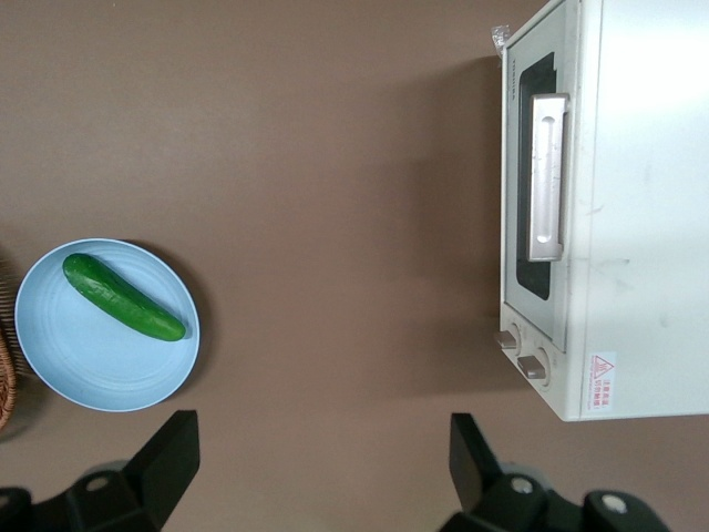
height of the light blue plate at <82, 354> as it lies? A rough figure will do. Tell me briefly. I'd say 2 cm.
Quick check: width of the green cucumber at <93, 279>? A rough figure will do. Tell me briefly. It measures about 4 cm.
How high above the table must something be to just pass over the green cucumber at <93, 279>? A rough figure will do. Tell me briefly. It reaches 4 cm.
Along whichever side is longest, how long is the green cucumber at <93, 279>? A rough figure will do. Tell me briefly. It comes to about 16 cm.
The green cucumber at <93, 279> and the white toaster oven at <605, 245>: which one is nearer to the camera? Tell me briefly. Pretty sure it's the white toaster oven.
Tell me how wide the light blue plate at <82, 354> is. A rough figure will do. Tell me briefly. It measures about 22 cm.
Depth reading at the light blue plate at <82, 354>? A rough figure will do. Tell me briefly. The light blue plate at <82, 354> sits about 55 cm away.
